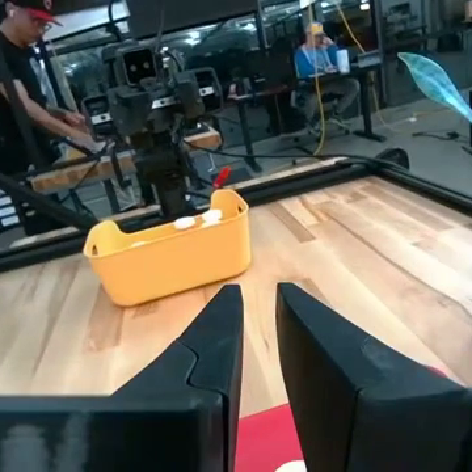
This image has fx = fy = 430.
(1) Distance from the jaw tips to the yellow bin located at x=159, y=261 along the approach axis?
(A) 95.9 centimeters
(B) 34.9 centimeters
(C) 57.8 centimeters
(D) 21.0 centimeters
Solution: (B) 34.9 centimeters
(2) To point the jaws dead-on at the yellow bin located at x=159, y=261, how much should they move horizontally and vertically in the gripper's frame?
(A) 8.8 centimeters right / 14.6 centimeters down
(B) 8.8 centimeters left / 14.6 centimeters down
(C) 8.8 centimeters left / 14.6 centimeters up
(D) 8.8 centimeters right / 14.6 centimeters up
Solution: (B) 8.8 centimeters left / 14.6 centimeters down
